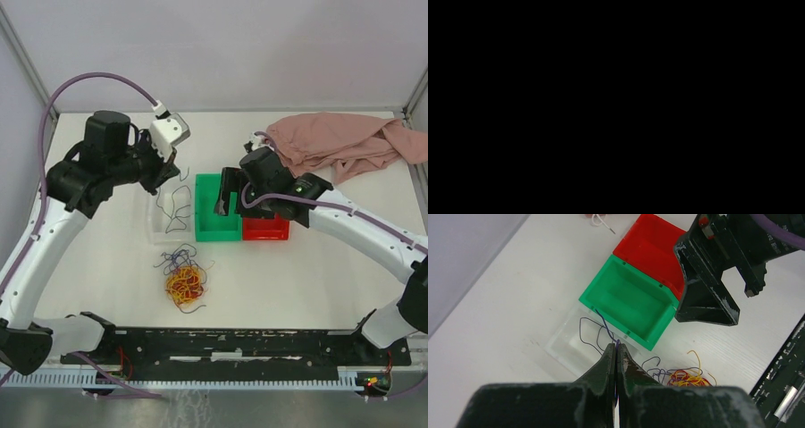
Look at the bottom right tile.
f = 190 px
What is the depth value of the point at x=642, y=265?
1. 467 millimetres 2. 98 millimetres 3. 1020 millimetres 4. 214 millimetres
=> 1.
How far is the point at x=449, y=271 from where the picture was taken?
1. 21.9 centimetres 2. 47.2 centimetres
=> 2.
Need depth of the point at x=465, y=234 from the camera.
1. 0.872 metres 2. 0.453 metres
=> 2.
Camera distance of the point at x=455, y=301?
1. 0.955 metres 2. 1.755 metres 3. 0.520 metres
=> 3.
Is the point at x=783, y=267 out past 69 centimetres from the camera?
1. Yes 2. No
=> 2.
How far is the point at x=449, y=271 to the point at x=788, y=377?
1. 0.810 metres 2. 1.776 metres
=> 1.
